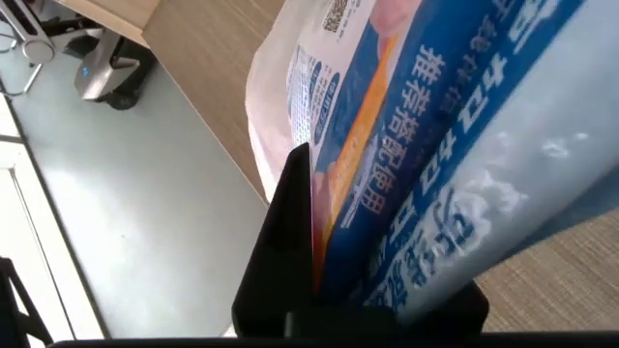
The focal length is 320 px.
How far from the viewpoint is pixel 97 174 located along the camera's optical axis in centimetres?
168.0

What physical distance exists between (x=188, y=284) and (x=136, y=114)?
90.4 cm

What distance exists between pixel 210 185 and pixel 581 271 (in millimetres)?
1276

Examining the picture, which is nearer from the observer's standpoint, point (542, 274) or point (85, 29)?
point (542, 274)

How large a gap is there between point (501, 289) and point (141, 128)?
1.700 meters

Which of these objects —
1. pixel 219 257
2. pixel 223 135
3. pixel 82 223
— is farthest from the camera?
pixel 82 223

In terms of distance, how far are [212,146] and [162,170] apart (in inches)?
11.94

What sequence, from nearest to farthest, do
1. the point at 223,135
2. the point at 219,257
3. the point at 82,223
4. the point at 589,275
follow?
the point at 589,275
the point at 223,135
the point at 219,257
the point at 82,223

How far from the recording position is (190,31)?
0.365m

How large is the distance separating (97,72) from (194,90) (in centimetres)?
128.3

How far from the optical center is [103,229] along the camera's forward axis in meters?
1.584

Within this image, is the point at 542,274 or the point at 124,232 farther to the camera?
the point at 124,232

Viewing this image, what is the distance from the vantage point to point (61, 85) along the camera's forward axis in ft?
6.570

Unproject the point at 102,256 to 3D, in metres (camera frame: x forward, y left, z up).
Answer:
(1.553, 1.026, -0.417)

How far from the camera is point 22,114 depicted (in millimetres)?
2177

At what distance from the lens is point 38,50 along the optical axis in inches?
49.01

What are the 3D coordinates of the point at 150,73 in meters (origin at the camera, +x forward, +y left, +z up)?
(1.554, 0.784, 0.489)

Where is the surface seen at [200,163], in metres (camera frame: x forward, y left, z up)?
(1.359, 0.466, 0.038)

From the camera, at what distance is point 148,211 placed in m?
1.457

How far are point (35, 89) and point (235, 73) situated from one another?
2.613 meters

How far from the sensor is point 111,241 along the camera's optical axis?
153.9 cm

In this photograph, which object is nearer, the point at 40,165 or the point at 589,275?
the point at 589,275

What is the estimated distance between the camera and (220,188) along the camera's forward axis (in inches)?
50.93
